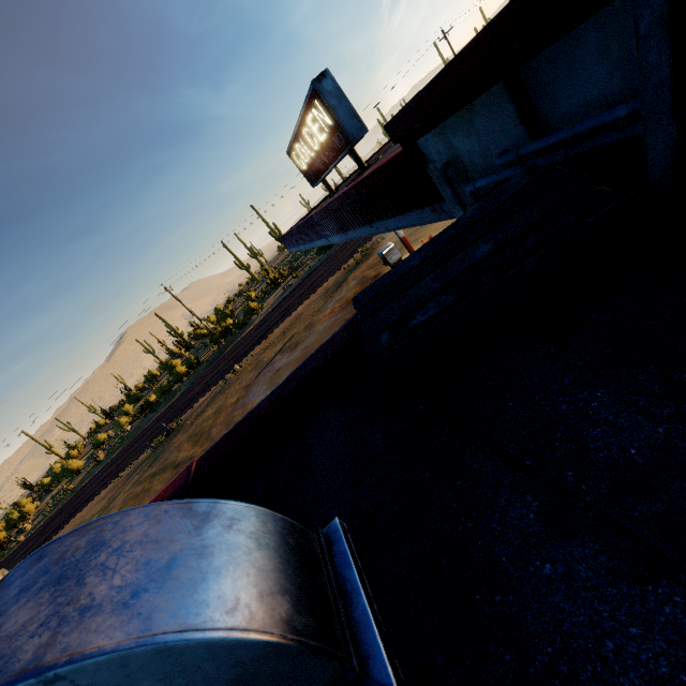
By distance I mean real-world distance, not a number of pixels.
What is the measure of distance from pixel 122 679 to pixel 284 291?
35942mm

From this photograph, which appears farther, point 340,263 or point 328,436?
point 340,263

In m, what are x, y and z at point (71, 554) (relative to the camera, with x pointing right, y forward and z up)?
(-0.65, 0.82, -0.51)

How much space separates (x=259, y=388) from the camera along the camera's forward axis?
1766 cm

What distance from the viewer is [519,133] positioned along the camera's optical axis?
2.11 m

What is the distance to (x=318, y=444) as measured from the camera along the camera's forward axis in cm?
174

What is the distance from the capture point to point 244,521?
959 mm

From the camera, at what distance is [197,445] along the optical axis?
702 inches

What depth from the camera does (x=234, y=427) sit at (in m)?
2.30

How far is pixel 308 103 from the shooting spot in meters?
8.58

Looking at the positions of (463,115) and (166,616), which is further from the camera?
(463,115)

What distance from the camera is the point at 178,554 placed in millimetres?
800

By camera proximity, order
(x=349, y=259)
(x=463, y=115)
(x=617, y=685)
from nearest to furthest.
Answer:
(x=617, y=685) < (x=463, y=115) < (x=349, y=259)

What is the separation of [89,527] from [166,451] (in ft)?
76.0

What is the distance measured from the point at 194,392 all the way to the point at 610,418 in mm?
30267

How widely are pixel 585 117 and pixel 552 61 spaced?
318mm

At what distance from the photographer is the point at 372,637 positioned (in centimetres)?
82

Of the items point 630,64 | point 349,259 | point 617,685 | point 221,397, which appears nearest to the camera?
point 617,685

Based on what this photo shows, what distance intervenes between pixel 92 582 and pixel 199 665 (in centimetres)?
29

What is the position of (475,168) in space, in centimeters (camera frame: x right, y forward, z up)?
(101, 262, 133)

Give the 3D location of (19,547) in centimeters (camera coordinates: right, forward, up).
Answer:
(-2924, 3103, -1847)

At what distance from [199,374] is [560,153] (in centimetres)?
3559

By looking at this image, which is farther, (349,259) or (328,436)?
(349,259)
